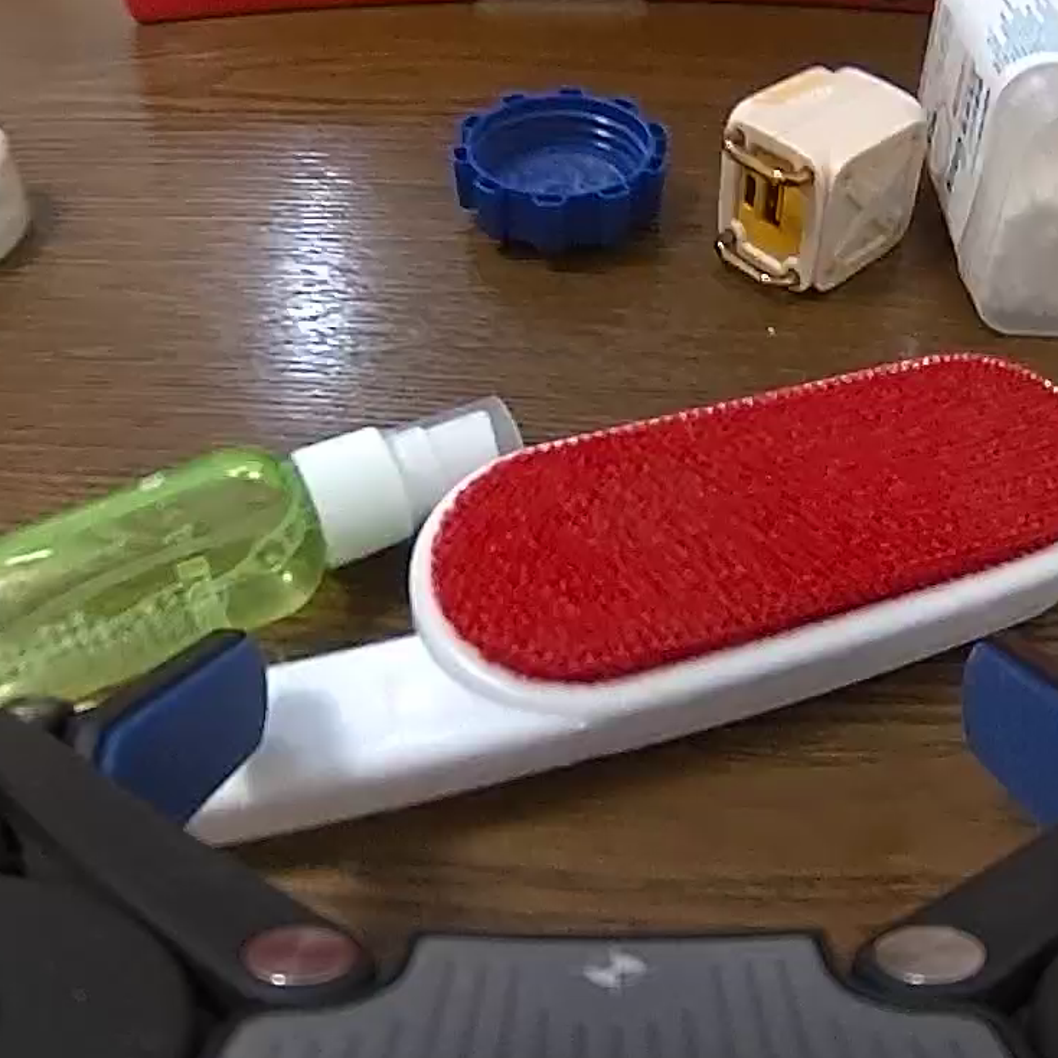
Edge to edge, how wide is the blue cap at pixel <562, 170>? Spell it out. Fifty-two millimetres
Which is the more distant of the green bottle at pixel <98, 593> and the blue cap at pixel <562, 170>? The blue cap
